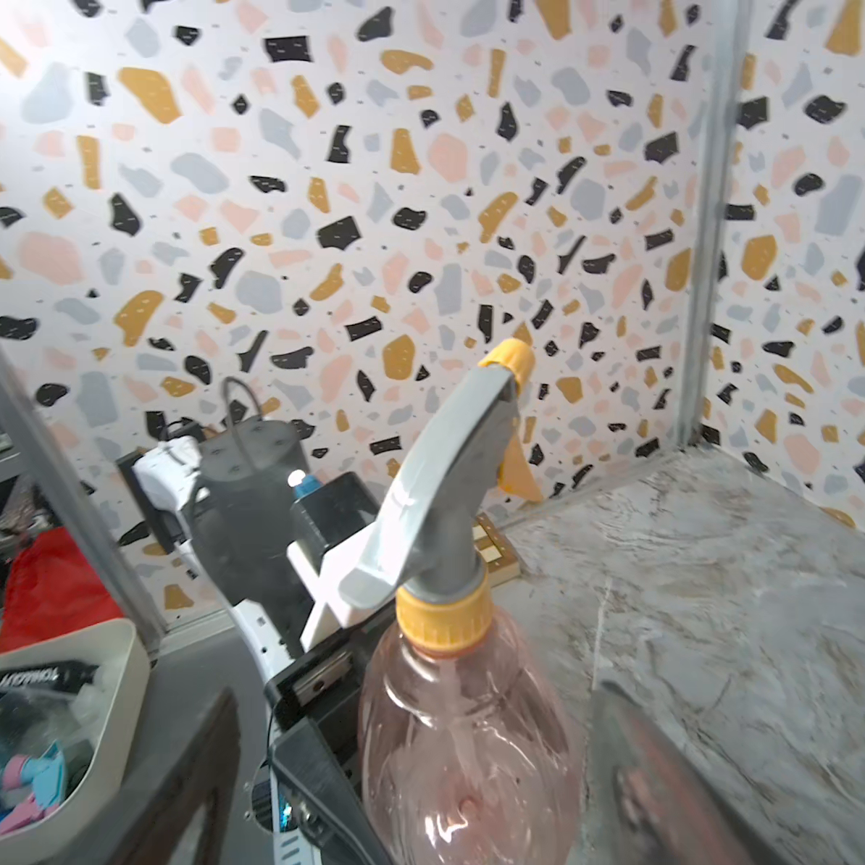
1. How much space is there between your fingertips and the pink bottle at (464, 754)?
68 millimetres
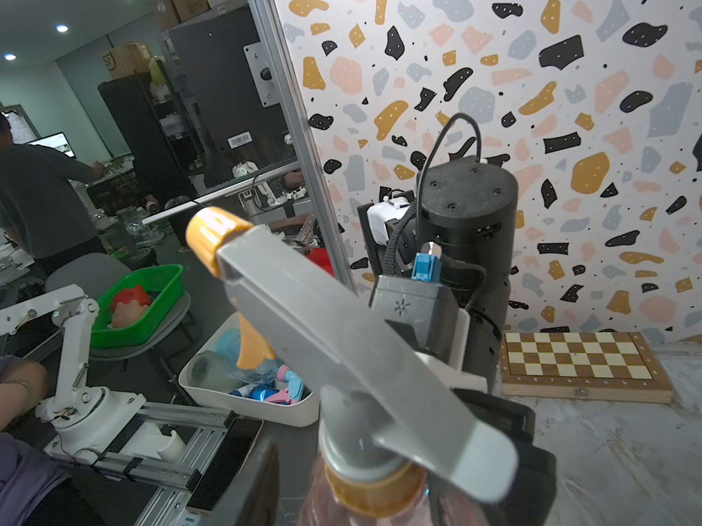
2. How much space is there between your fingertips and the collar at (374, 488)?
14 millimetres
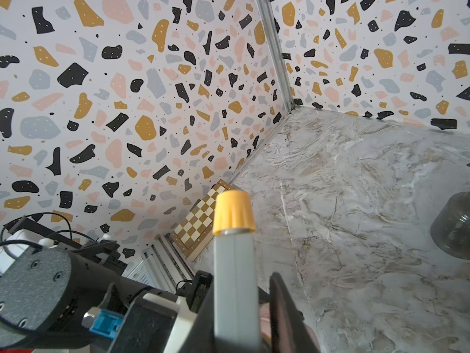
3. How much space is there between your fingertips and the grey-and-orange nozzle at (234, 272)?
34 millimetres
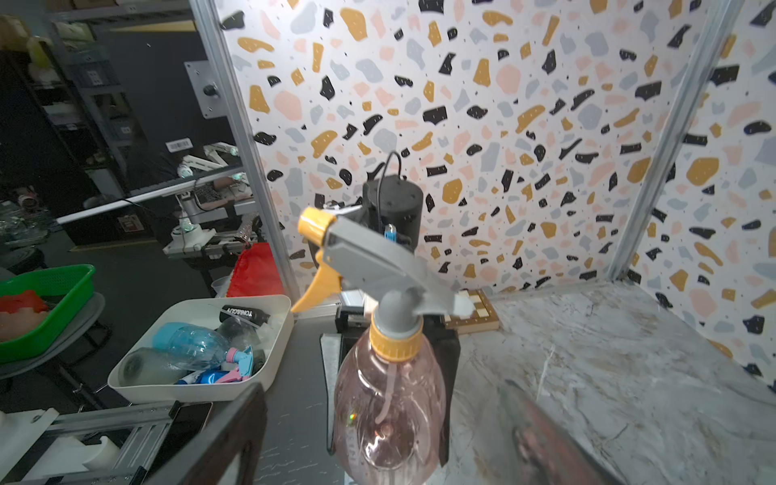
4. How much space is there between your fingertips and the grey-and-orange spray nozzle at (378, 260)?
51 millimetres
